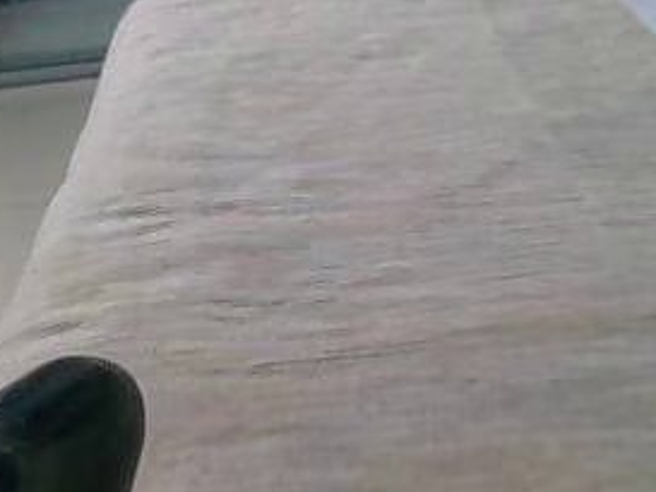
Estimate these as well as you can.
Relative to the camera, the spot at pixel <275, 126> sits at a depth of 28.0 centimeters.
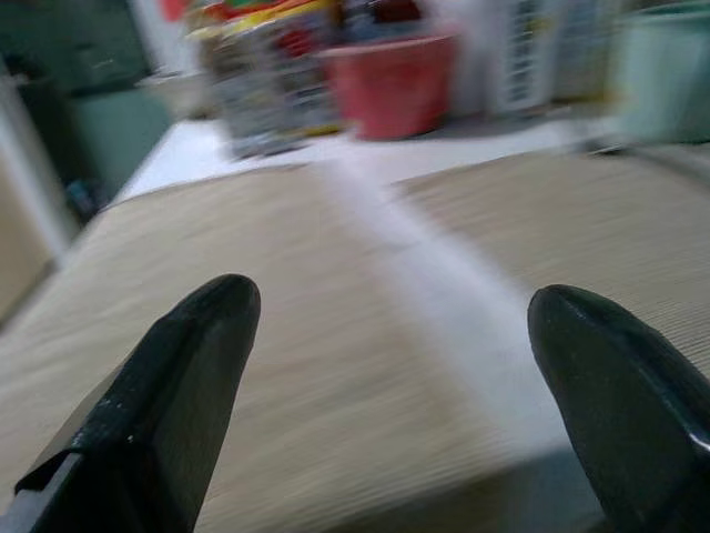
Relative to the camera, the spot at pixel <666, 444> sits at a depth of 6.1 centimeters.
